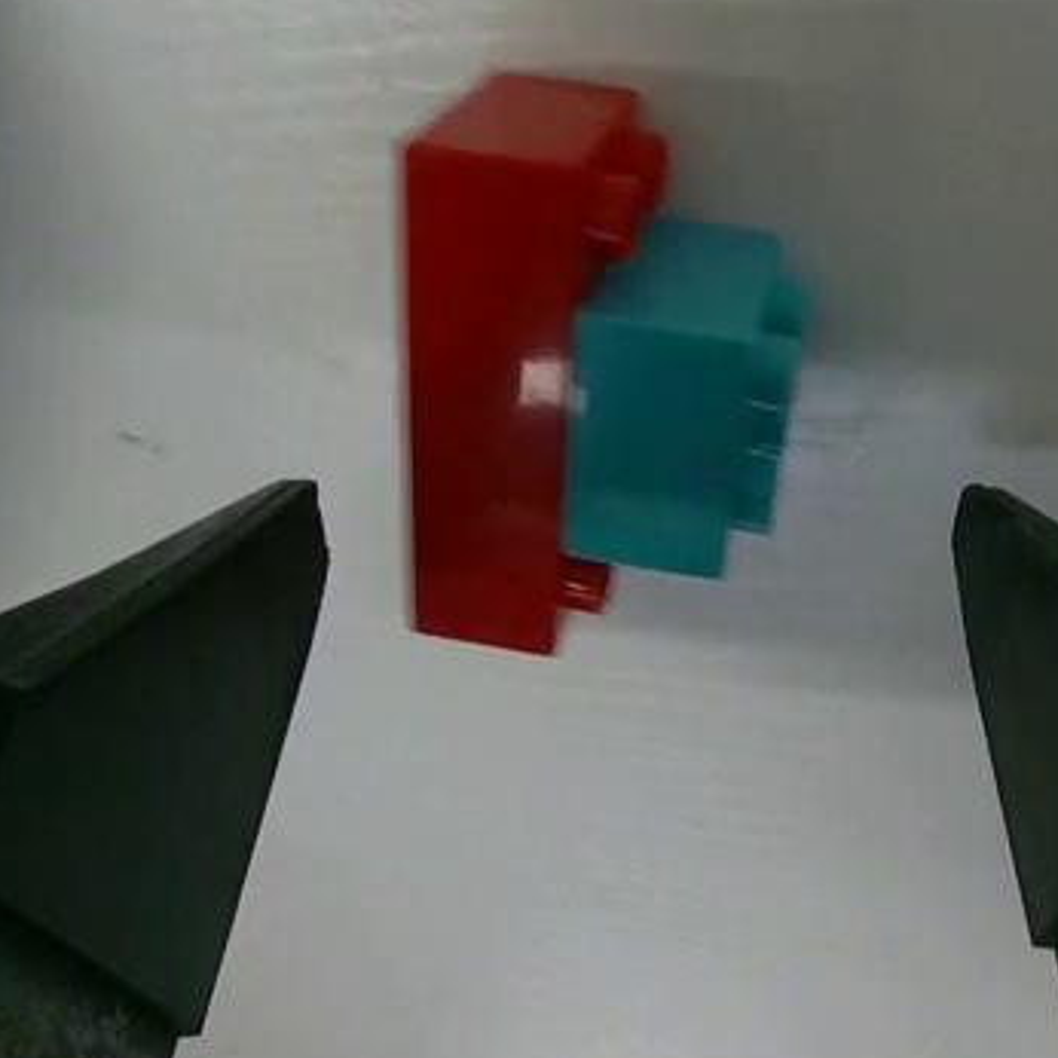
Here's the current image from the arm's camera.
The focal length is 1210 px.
Consider two statements: the cyan-blue brick located at (683, 405) is to the right of the red brick located at (496, 368), and the cyan-blue brick located at (683, 405) is to the left of the red brick located at (496, 368). Which statement fails, the second claim or the first claim? -> the second claim
In the camera's image, would moving the cyan-blue brick located at (683, 405) straight to the left head it toward the red brick located at (496, 368)? -> yes
